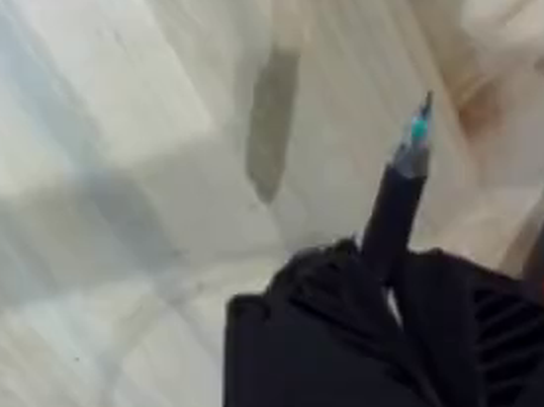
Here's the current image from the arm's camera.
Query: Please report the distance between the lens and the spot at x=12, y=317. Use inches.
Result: It's roughly 13.8 inches from the lens.
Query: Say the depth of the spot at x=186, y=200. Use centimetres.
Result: I'd estimate 32.4 centimetres.
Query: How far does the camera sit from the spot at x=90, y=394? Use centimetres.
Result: Looks like 37.6 centimetres.
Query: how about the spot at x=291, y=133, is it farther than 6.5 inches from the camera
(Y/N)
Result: Y
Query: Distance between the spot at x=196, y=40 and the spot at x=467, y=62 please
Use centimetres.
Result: About 11.0 centimetres, straight-line.
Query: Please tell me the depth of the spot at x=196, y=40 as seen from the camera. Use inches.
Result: 11.4 inches, roughly.
